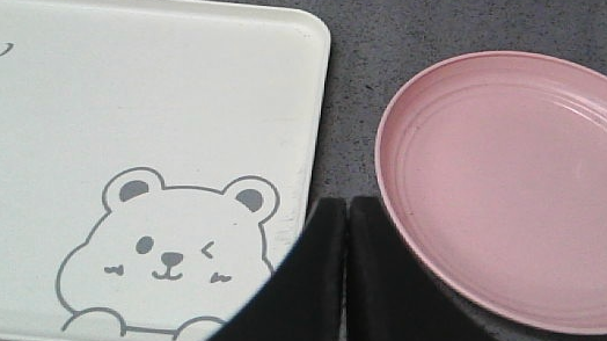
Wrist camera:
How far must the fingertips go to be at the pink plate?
26.7 centimetres

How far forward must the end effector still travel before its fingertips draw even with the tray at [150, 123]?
25.1 centimetres

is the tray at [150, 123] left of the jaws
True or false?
true

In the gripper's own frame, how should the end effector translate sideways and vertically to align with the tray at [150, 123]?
12.9 centimetres to the left / 8.3 centimetres down

